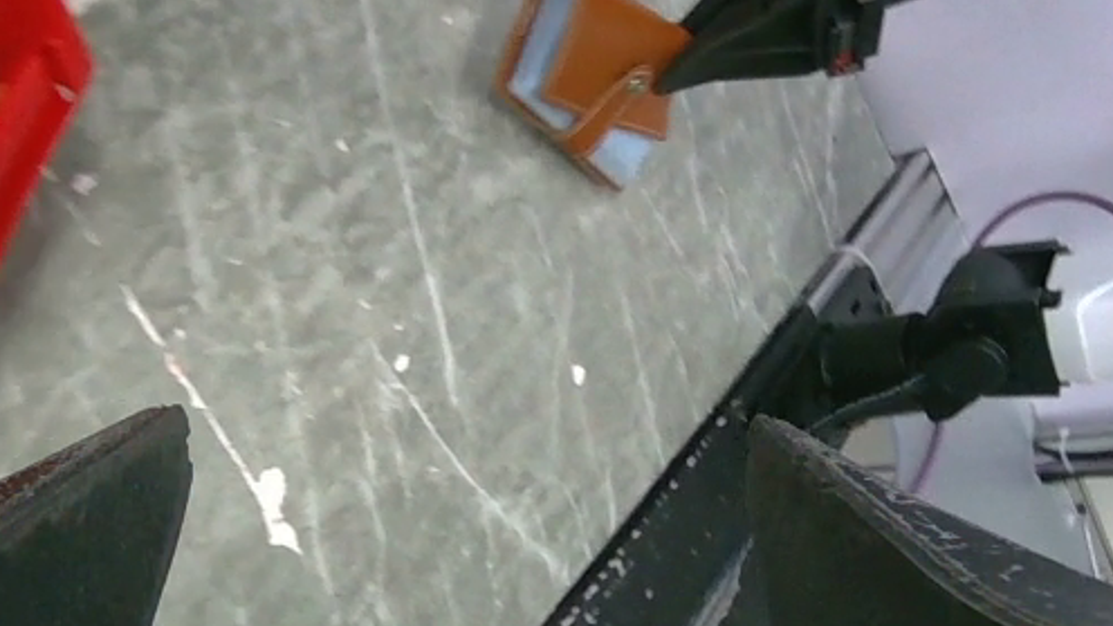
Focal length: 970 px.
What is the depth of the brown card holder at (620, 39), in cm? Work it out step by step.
Physical size ≈ 7.3 cm
Edges: (550, 138), (638, 2)
Apparent size = √((638 − 550)² + (138 − 2)²) = 162 px
Depth = focal length × physical size ÷ apparent size = 970 × 7.3 ÷ 162 = 43.7 cm
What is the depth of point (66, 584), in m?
0.109
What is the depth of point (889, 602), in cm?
9.4
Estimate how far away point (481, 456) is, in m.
0.427
